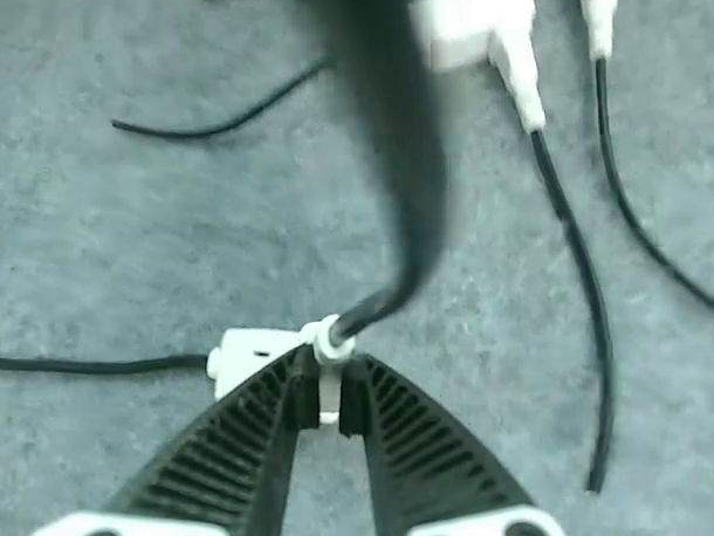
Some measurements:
| the white socket block at 248,357–the grey carpeted tabletop at 100,267 distance | 8.8 cm. |
| the small white plug at 322,334 to the spot at pixel 74,382 dist | 14.4 cm. |
| lens-to-white socket block at 248,357 distance | 18.7 cm. |
| the grey carpeted tabletop at 100,267 camera range | 22.8 cm. |
| nearer to lens (the small white plug at 322,334 / the spot at pixel 711,39) | The small white plug at 322,334. |
